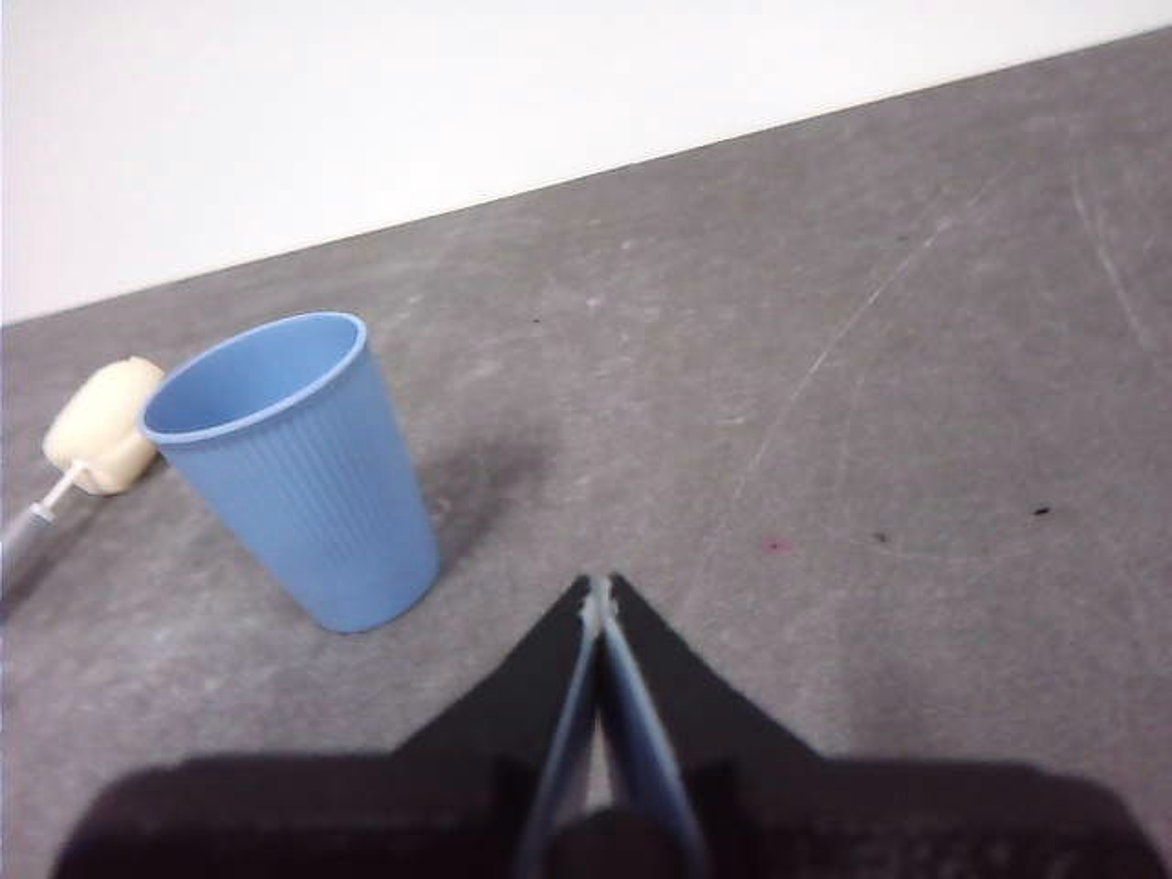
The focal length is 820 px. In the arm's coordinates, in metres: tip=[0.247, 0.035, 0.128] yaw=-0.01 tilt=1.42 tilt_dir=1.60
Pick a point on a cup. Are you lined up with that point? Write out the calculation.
Cup: at (275, 422)
Spot straight below the gripper: below the image
Error right in the image ≈ -0.109 m
Error up in the image ≈ 0.126 m
Image right, in the arm's axes = (cos(yaw), sin(yaw)) = (cos(-0.01), sin(-0.01)) = (1.000, -0.010)
Image up, in the arm's axes = (-sin(yaw), cos(yaw)) = (0.010, 1.000)
Move = error right · image right + error up · image up = -0.109 · (1.000, -0.010) + 0.126 · (0.010, 1.000) = (-0.108, 0.127) m
Goal = tip + move = (0.247, 0.035) + (-0.108, 0.127) = (0.139, 0.162) m
Length of the move = √((-0.108)² + 0.127²) = 0.167 m
Lined up (within 0.02 m)? 0.167 ≥ 0.02, so no
